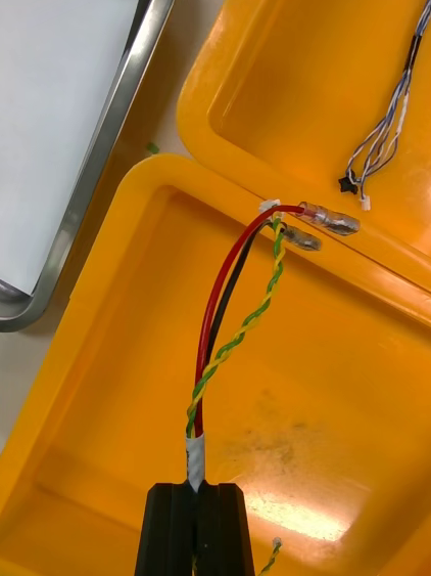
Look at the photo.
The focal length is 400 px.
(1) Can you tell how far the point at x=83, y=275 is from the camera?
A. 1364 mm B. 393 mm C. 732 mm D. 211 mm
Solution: D.
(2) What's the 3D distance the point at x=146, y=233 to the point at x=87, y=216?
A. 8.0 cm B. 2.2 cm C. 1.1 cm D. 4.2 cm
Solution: D.
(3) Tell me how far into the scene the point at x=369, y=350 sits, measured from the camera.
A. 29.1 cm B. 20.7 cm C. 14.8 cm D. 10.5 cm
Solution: A.
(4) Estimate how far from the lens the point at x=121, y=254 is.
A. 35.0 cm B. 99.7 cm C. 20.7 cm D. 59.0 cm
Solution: C.
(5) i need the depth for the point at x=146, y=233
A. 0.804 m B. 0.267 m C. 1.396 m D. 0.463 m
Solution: B.
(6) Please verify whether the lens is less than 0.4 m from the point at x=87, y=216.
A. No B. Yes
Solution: B.
